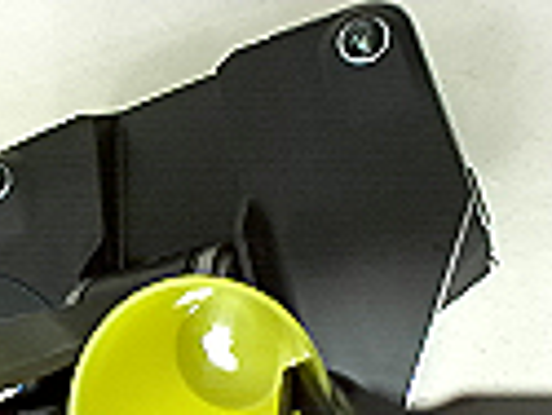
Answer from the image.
how far is the spot at column 395, row 249 from the yellow-green bowl near column 196, row 359 in real life
No need to be exact. Answer: 28 cm
For the spot at column 501, row 205 and the yellow-green bowl near column 196, row 359, which is farther from the camera? Answer: the spot at column 501, row 205
Distance from the spot at column 236, row 253 to the spot at column 108, row 218? No need to be exact. Answer: 23 cm
Please tell me the depth of the spot at column 134, row 108 as seen from the camera. No need to be exact. Answer: 59 cm
Estimate how far from the lens the spot at column 271, row 293 is. No need to be exact. Answer: 42 cm
Between the spot at column 395, row 249 and the spot at column 108, row 218, how much farther out is the latter? No need to be exact. Answer: 12 cm
Depth reading at the spot at column 236, row 253? No need to be exact. Answer: 39 cm
How far into the scene is the spot at column 404, row 169, counting from the camera? No need to be exact. Answer: 41 cm
